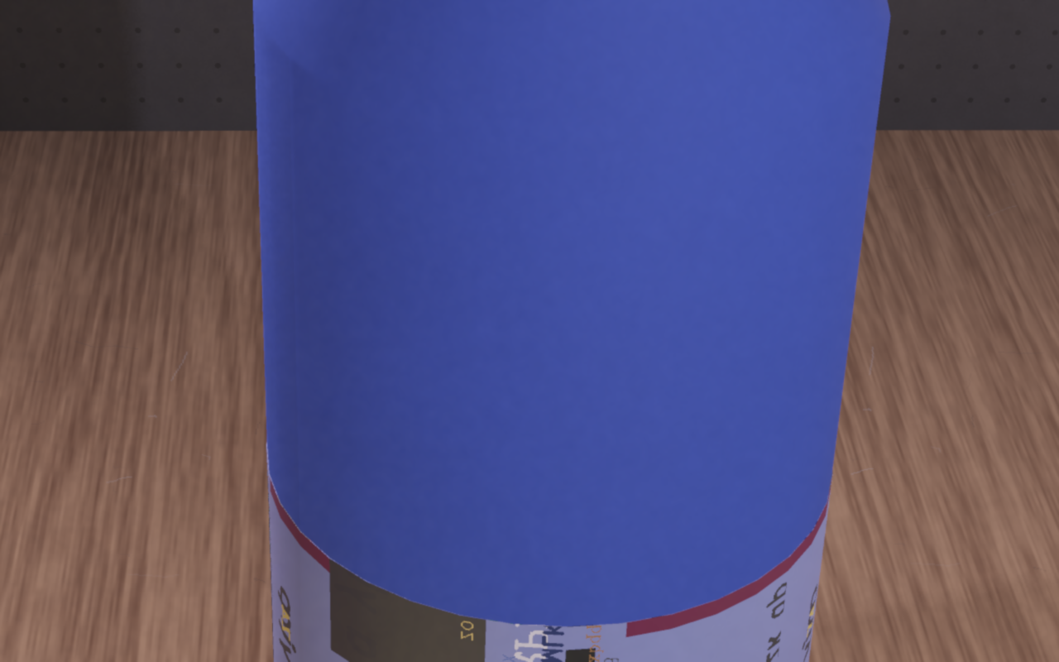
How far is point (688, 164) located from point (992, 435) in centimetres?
37.0

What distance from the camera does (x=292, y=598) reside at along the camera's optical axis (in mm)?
362

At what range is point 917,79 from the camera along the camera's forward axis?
2.581ft

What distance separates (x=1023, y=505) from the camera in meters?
0.622

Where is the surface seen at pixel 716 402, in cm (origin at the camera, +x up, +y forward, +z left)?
(-1.0, 32.0, -2.5)

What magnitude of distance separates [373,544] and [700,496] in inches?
1.86

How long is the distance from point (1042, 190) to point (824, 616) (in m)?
0.236

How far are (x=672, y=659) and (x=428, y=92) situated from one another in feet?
0.316

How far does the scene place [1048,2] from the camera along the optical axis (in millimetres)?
774

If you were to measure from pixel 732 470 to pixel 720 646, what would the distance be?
0.032 meters

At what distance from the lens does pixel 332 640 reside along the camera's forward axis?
35.4 cm

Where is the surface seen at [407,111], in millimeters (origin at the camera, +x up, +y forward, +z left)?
(27, 297, 15)

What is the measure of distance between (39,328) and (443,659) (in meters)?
0.362

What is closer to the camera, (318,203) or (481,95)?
(481,95)

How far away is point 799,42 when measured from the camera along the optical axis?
0.992 ft

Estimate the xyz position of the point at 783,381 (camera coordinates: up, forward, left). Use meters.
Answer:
(-0.007, 0.327, -0.035)

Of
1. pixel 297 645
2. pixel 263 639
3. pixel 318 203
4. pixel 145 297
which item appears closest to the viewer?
pixel 318 203

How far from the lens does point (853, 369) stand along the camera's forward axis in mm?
674

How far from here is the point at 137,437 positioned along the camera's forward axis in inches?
24.97

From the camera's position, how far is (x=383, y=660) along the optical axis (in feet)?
1.140

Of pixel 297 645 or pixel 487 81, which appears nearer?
pixel 487 81

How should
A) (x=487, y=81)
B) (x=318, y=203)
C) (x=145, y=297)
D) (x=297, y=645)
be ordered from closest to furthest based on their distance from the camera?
(x=487, y=81)
(x=318, y=203)
(x=297, y=645)
(x=145, y=297)
